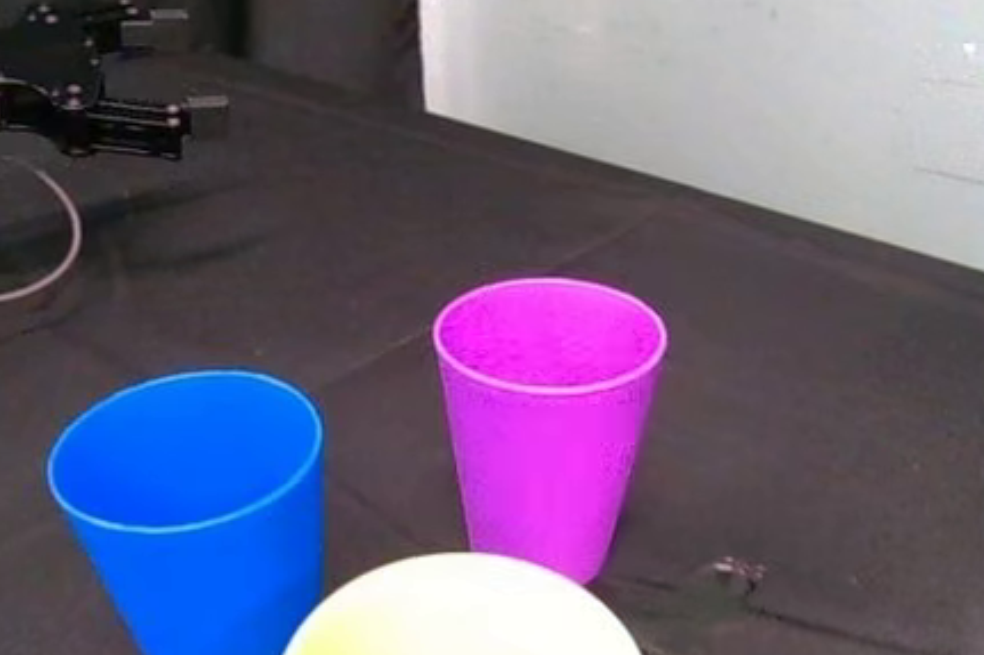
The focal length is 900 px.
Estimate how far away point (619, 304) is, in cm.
26.5
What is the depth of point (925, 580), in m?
0.280
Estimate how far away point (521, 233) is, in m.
0.503
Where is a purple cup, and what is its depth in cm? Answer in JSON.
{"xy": [551, 432], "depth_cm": 23.1}
